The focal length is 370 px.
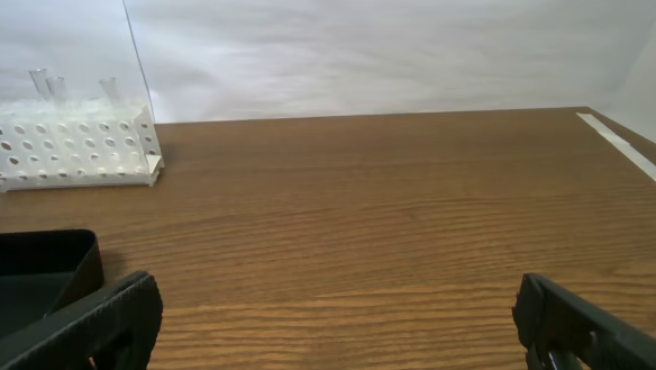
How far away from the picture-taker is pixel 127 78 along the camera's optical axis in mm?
561

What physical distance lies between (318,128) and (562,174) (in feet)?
1.16

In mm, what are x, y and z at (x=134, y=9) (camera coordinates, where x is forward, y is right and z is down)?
(511, -269, -244)

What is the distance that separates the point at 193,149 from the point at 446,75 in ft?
1.38

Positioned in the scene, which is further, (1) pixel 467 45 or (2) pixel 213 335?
(1) pixel 467 45

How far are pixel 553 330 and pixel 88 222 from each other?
0.44 meters

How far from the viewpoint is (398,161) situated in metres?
0.50

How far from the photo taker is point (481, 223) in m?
0.39

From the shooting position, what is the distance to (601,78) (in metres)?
0.63

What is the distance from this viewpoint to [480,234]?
375mm

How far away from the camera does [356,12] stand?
0.54m

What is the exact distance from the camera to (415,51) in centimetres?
57.9

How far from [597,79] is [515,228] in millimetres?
445

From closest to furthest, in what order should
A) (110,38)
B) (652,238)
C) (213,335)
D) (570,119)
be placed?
1. (213,335)
2. (652,238)
3. (110,38)
4. (570,119)

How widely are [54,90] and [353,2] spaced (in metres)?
0.40

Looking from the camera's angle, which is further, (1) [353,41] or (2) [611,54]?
(2) [611,54]

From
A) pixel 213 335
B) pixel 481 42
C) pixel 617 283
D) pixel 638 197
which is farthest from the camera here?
pixel 481 42

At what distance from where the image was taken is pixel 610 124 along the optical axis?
1.997ft

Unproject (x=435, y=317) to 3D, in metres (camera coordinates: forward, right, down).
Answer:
(0.292, 0.086, 0.107)

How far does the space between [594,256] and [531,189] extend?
11.7 centimetres

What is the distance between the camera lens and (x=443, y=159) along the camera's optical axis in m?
0.51

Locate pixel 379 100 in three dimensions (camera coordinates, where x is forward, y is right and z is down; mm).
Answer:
(621, 87, -143)

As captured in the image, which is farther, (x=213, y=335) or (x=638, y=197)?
(x=638, y=197)
